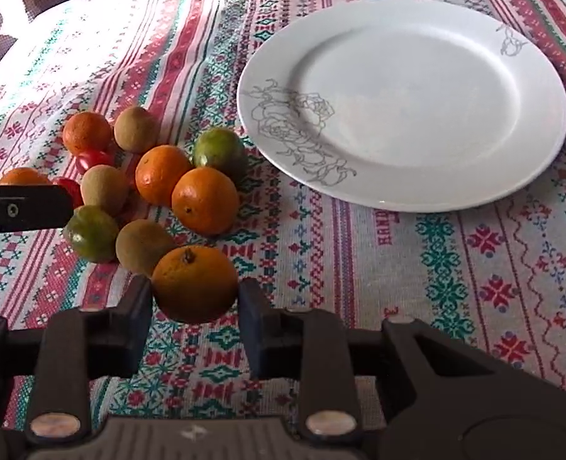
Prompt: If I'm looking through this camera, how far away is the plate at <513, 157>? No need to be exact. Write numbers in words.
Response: Twenty-two centimetres.

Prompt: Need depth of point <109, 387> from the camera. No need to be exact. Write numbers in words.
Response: Eighteen centimetres.

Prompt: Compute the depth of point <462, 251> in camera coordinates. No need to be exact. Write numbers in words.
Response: Twenty-one centimetres.

